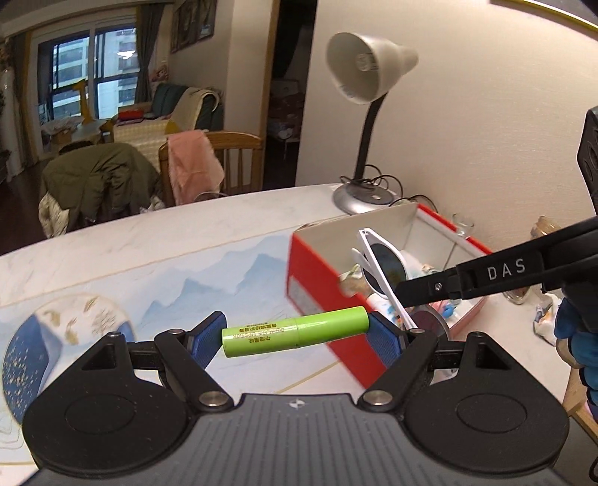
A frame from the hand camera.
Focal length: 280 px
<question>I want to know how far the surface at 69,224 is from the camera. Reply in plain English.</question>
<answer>0.92 metres or so.</answer>
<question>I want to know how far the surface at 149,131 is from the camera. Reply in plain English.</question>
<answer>2.12 metres or so.</answer>
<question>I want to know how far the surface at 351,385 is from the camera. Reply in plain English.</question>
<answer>0.30 metres or so.</answer>
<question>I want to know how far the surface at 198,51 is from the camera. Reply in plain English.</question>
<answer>2.10 metres or so.</answer>
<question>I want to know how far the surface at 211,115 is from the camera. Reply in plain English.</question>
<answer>1.85 metres or so.</answer>
